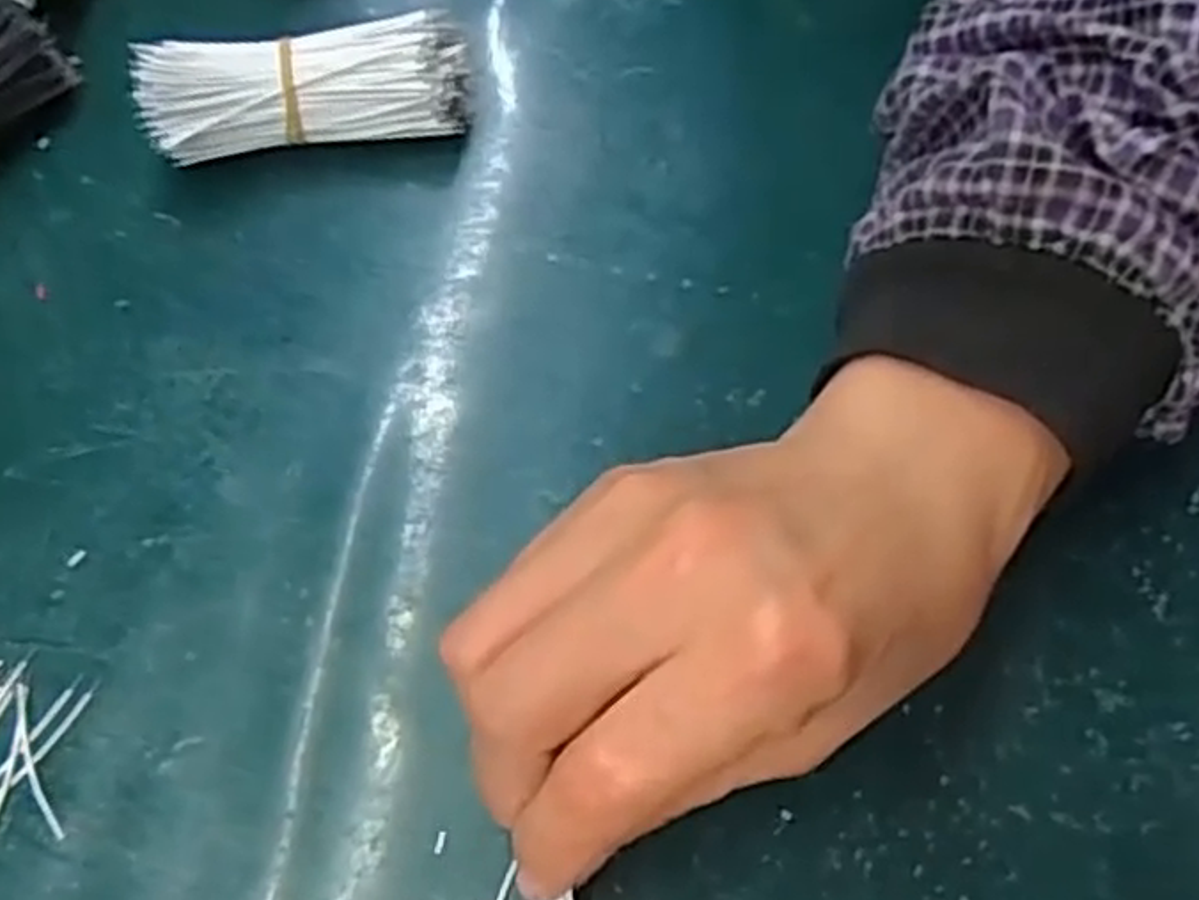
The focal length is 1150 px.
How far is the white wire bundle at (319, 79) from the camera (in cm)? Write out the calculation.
Edge pixels: (135, 110), (470, 70)
Real size ≈ 10.3 cm
Size in the image = √((470 − 135)² + (110 − 70)²) = 337 px
Depth = focal length × real size ÷ size in the image = 1150 × 10.3 ÷ 337 = 35.1 cm
